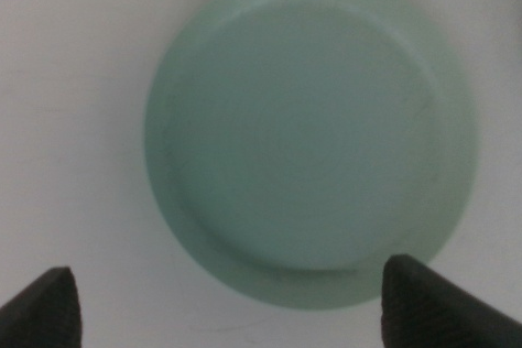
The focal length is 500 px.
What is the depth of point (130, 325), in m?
0.267
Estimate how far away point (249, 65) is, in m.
0.273
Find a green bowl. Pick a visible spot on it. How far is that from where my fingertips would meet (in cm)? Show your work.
Where the fingertips would meet: at (234, 300), depth ≈ 11.9 cm
Green bowl: at (308, 138), depth ≈ 27.8 cm
Ahead = object depth − fingertip depth = 27.8 − 11.9 = 15.9 cm
Right of the fingertips ≈ 4.7 cm
Down from the fingertips ≈ -4.9 cm
Distance = √(ahead² + right² + down²) = √(15.9² + 4.7² + (-4.9)²) = 17.3 cm
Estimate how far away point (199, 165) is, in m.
0.270
